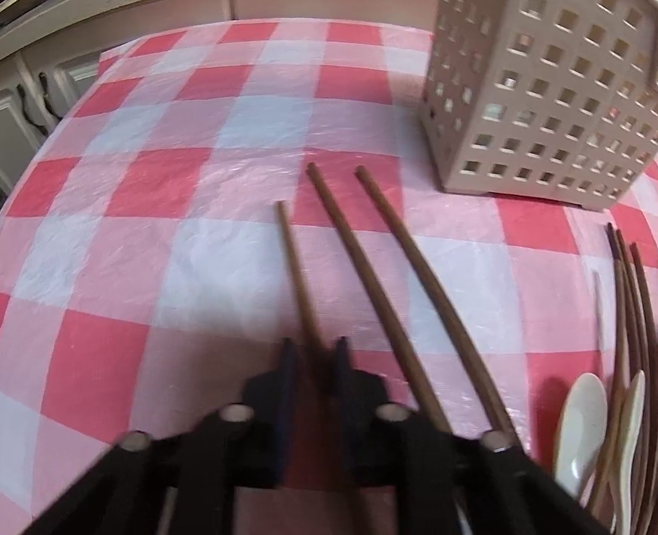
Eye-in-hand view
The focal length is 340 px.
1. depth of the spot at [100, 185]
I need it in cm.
~17.6 cm
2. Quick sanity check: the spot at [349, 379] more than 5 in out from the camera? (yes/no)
No
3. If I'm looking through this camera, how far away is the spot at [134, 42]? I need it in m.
~0.304 m
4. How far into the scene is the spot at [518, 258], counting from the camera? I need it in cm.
~15.8 cm
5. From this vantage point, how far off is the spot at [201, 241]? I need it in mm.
~156 mm
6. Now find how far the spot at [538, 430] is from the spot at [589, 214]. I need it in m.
~0.152 m
